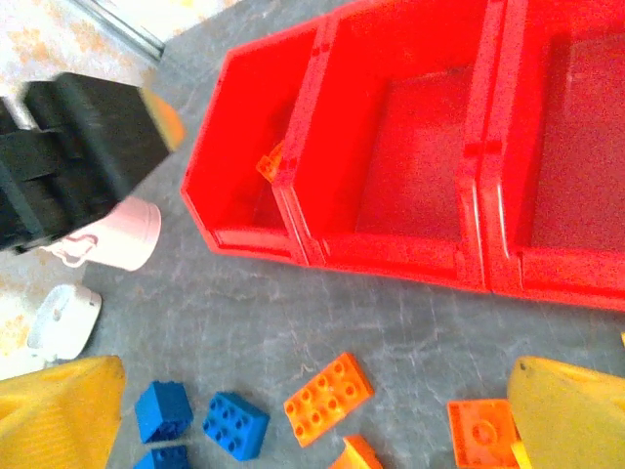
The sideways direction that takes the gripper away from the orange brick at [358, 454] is left.
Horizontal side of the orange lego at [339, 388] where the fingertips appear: left
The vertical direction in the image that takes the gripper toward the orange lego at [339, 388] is down.
